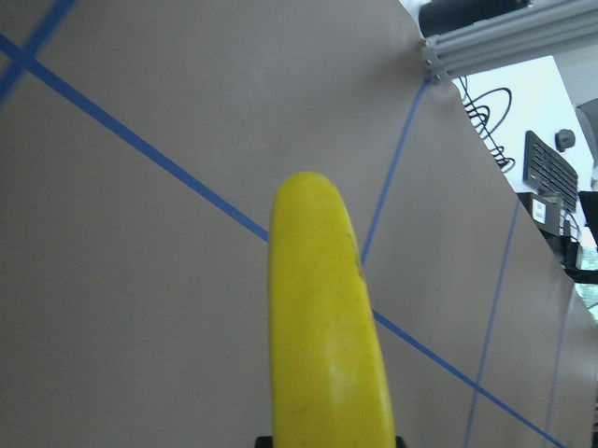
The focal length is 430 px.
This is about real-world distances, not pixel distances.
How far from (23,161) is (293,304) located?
272 millimetres

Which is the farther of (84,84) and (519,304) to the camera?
(519,304)

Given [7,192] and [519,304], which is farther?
[519,304]

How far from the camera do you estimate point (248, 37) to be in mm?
437

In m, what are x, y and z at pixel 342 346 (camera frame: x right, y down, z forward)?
(0.012, 0.035, 0.124)

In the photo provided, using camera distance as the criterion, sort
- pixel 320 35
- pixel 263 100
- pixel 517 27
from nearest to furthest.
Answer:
pixel 263 100 < pixel 320 35 < pixel 517 27

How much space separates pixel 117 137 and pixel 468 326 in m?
0.747

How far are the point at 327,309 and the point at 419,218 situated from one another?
1.965 feet

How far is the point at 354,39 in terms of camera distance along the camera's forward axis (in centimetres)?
55.1

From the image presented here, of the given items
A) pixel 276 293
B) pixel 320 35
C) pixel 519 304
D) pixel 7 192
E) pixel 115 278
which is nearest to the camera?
pixel 276 293

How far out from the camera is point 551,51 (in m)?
0.549

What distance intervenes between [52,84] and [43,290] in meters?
0.154

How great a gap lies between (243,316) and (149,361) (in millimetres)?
107

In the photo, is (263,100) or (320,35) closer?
(263,100)

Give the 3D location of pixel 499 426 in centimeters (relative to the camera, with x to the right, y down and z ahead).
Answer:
(46.1, 46.1, 99.5)

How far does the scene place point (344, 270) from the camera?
145 millimetres

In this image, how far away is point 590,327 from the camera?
4.270 ft

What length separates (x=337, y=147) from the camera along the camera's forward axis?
0.547m

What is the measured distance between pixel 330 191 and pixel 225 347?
0.324m

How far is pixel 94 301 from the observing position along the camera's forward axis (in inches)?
13.92

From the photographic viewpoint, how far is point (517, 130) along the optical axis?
1253 millimetres

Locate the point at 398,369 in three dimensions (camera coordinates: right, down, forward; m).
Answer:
(0.157, 0.227, 0.686)

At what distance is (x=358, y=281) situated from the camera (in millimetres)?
147
